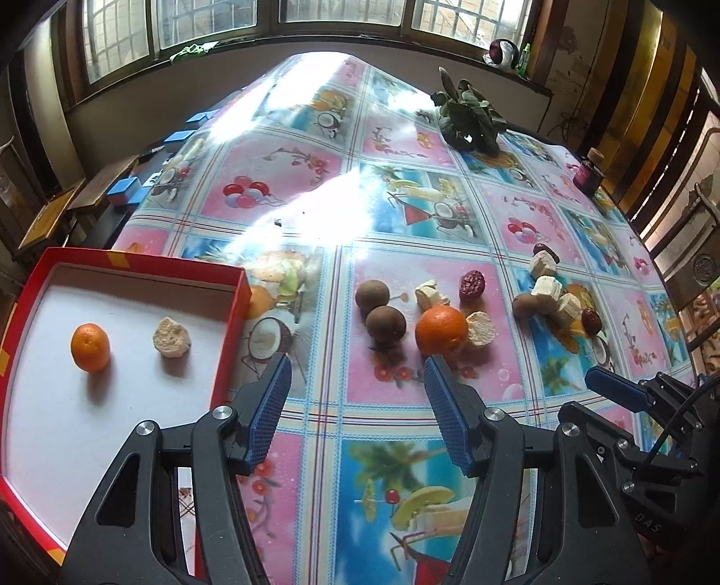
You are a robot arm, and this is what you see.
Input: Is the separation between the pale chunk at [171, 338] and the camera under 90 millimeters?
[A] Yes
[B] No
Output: [B]
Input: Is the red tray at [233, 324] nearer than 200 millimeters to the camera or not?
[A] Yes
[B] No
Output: [A]
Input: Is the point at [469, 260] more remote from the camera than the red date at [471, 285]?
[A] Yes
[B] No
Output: [A]
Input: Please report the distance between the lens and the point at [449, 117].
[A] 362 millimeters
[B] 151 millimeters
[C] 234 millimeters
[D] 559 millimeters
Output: [A]
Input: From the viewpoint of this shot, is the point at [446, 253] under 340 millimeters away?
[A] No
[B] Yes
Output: [B]
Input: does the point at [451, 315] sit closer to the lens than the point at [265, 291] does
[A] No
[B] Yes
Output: [B]
